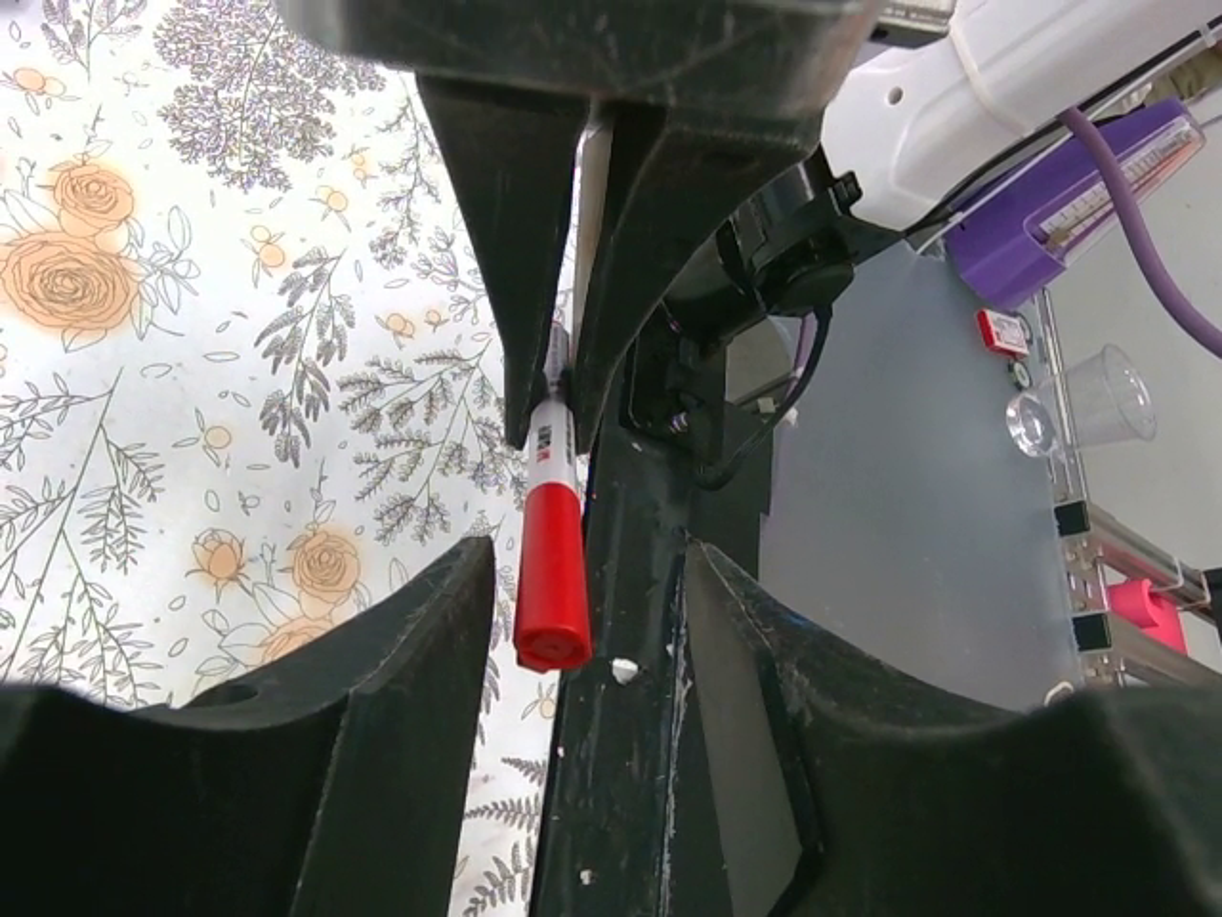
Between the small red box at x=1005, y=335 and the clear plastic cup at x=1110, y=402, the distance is 13.4 centimetres.
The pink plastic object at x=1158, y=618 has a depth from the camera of 70.0 centimetres.
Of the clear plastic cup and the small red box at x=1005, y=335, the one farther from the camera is the small red box.
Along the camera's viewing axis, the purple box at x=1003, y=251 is 69.1 centimetres out.
